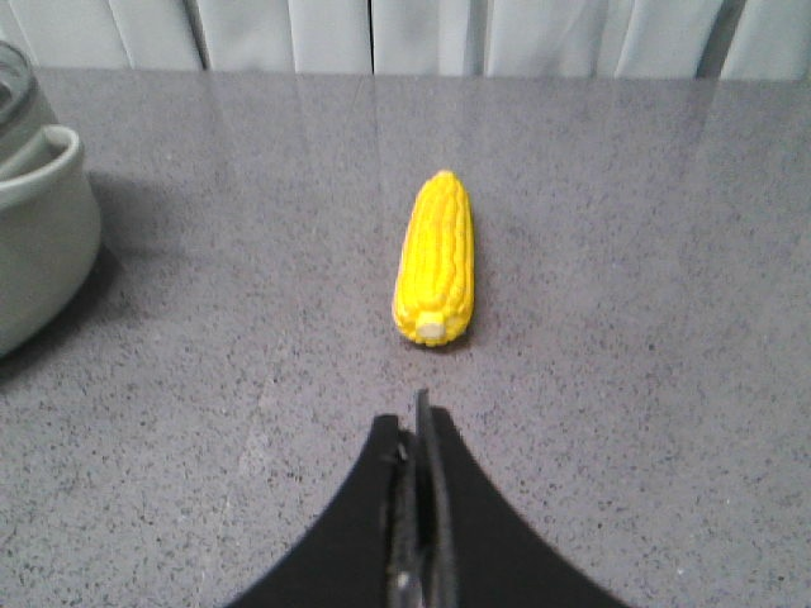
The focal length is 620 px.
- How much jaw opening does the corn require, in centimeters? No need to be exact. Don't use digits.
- Five centimetres
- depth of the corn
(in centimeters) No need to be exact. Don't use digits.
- Thirty-seven centimetres
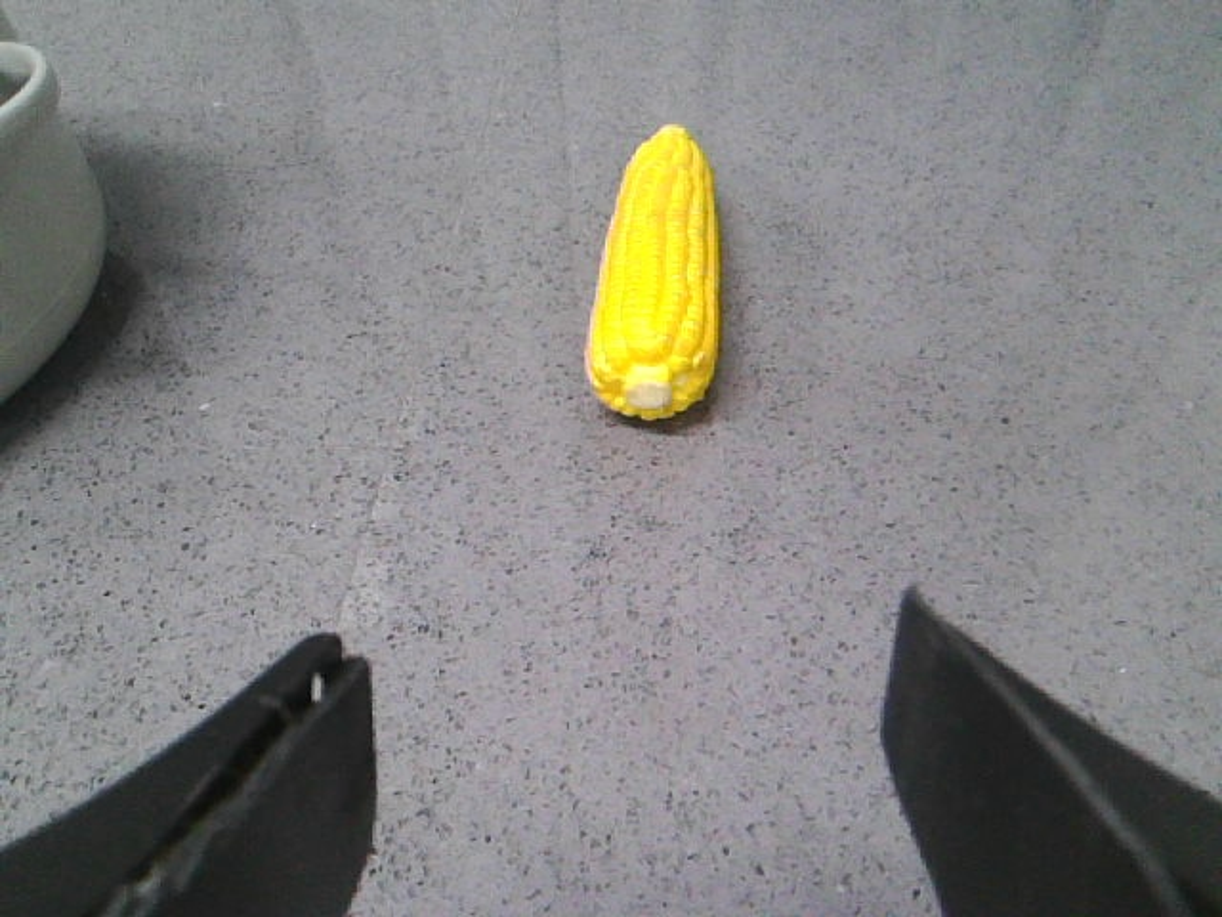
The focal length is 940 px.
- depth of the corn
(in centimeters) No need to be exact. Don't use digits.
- Thirty-four centimetres
